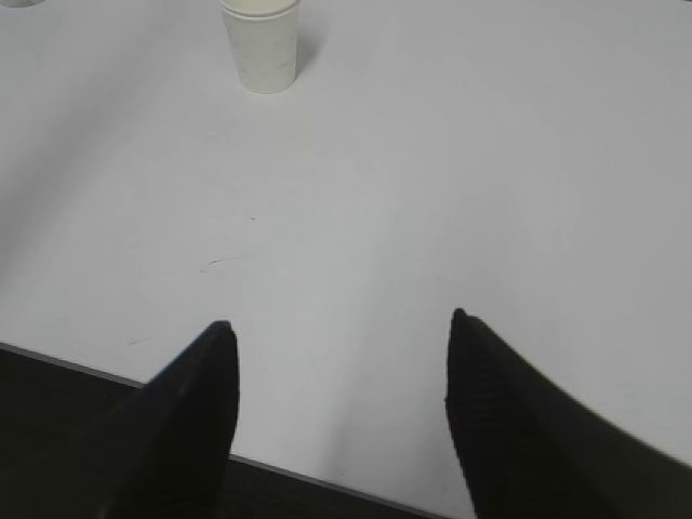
far object point (267,343) vs point (144,437):
point (267,343)
straight-line distance point (584,184) to point (285,196):
24.9 centimetres
d(the cup at pixel (261,41), point (49,186)):
20.4 centimetres
